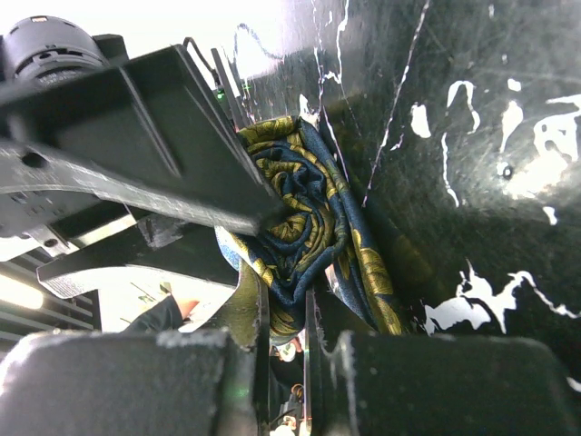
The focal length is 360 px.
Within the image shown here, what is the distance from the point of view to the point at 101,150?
0.120 m

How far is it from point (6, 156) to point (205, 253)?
0.084m

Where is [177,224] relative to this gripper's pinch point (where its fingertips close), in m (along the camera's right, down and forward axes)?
(-0.058, -0.018, 0.032)

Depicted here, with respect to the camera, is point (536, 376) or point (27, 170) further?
point (27, 170)

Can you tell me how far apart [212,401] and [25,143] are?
0.114 metres

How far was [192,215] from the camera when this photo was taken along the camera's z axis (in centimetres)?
11.2

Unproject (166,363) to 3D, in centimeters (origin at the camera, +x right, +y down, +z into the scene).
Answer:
(-1.2, 1.3, 3.2)

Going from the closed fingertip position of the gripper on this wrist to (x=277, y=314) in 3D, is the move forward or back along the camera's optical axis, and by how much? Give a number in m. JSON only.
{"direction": "back", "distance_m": 0.035}

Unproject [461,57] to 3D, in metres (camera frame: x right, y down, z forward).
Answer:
(0.026, -0.025, 0.054)

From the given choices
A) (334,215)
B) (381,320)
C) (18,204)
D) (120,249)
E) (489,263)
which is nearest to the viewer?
(489,263)

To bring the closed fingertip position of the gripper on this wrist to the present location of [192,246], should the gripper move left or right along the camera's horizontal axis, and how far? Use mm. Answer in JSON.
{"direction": "left", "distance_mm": 48}

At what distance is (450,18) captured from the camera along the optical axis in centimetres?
5.3

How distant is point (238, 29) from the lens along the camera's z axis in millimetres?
260

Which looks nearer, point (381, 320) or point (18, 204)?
point (381, 320)

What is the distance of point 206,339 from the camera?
3.9 centimetres

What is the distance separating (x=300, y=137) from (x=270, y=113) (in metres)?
0.111

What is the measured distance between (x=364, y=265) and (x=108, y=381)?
8.7 cm

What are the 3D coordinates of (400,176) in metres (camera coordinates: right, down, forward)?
(0.026, -0.011, 0.086)

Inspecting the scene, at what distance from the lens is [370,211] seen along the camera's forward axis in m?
0.113

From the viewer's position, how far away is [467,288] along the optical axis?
0.238 ft

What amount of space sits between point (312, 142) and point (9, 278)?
3420mm

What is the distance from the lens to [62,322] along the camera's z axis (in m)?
2.657

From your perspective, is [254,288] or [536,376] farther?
[254,288]

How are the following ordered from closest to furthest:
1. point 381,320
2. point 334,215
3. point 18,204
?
1. point 381,320
2. point 334,215
3. point 18,204

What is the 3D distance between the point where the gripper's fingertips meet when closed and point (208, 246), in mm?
46

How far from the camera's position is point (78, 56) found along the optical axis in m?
0.178

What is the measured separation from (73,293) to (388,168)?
0.565 feet
